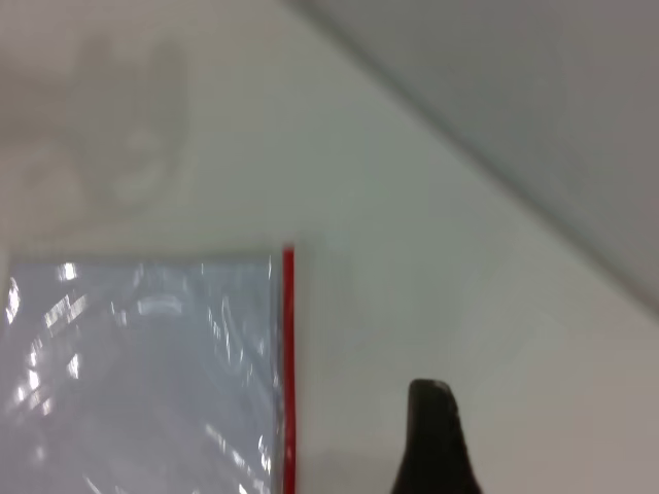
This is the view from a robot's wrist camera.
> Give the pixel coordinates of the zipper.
(x=287, y=359)
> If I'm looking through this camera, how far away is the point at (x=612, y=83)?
0.411 m from the camera.
